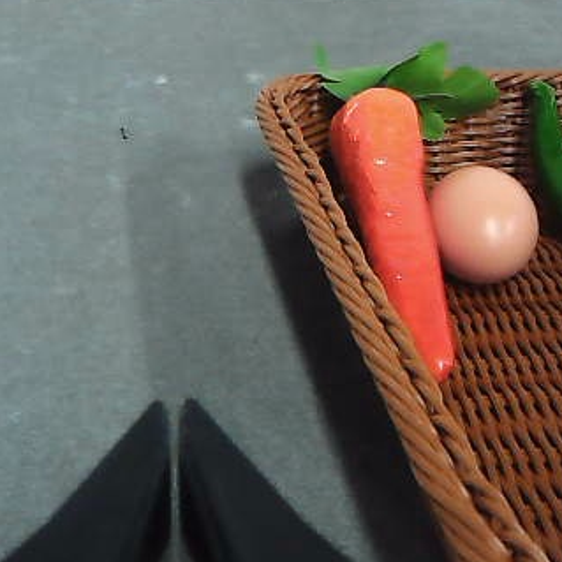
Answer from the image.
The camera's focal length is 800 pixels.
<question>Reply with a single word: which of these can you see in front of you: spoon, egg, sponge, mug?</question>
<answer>Egg</answer>
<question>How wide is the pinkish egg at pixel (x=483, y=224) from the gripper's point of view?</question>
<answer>1.6 inches</answer>
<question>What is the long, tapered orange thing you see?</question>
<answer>A carrot</answer>
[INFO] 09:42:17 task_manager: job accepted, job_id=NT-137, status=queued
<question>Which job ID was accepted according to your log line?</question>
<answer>The accepted job ID is NT-137.</answer>
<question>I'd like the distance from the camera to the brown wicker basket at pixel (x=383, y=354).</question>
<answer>8.7 inches</answer>
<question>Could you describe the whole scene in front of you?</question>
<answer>A brown woven basket sits on a grey surface, holding an orange carrot with green leaves, a pinkish egg and part of a green item at the right edge. The dark tips of my gripper show at the bottom, and the surface to the left of the basket is mostly bare.</answer>
